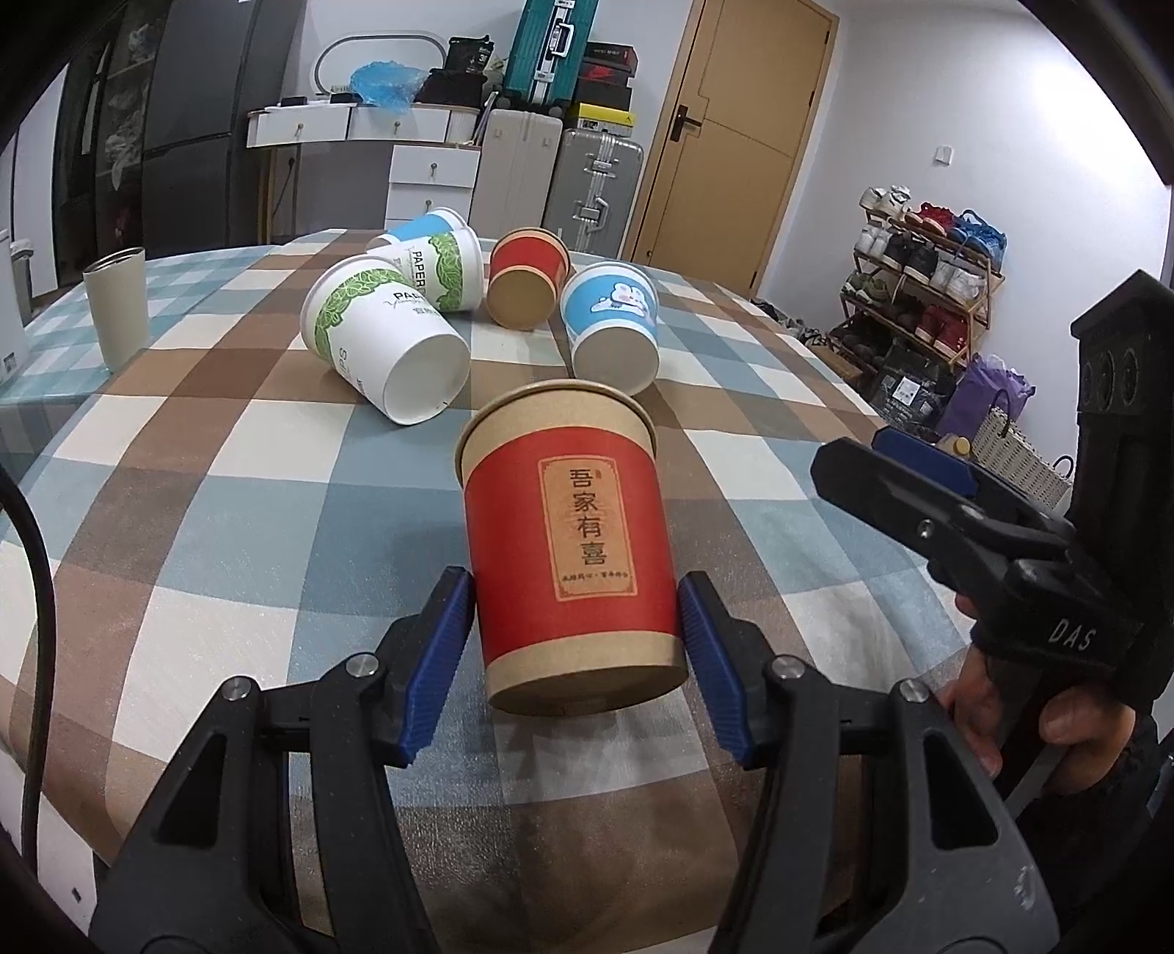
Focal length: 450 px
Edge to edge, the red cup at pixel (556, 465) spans 0.054 m.
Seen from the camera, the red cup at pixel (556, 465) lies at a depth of 0.120 m.
